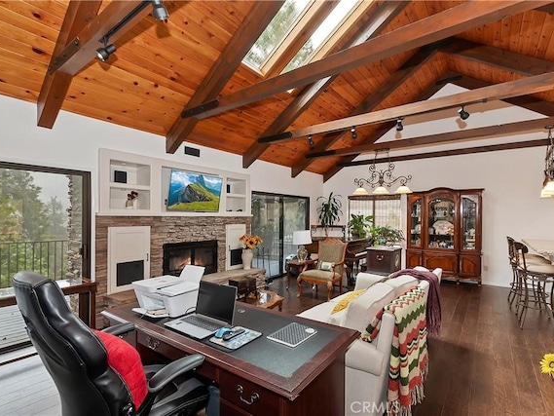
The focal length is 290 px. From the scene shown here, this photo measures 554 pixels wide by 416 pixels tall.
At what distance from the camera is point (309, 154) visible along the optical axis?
23.3 feet

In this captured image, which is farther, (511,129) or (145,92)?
(511,129)

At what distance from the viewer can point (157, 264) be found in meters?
4.47

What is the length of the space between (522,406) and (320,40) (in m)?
4.66

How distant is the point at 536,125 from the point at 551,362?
436cm

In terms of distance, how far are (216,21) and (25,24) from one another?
5.71ft

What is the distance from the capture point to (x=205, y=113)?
4067 mm

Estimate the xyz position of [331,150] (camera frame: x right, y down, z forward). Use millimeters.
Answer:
(1283, -1347, 6864)

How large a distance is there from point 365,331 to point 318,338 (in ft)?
1.80

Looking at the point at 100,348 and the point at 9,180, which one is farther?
the point at 9,180

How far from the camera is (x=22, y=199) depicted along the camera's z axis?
3.38 metres

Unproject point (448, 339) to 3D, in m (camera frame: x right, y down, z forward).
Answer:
(2.12, 1.62, 3.59)

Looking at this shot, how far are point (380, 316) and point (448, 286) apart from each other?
5148 millimetres

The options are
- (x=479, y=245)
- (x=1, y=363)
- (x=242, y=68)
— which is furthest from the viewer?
(x=479, y=245)

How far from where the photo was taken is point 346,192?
8.45 meters

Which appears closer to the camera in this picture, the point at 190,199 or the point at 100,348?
the point at 100,348

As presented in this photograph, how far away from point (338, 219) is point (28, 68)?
7.20m

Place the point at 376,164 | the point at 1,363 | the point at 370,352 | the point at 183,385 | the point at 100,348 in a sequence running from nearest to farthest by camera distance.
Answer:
the point at 100,348
the point at 183,385
the point at 370,352
the point at 1,363
the point at 376,164

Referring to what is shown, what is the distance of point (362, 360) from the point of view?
2059mm

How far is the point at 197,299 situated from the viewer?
7.27 ft

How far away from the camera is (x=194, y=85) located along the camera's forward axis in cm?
400

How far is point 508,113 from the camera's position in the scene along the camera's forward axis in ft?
20.3

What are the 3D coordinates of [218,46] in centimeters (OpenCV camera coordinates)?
(-71, -196, 357)
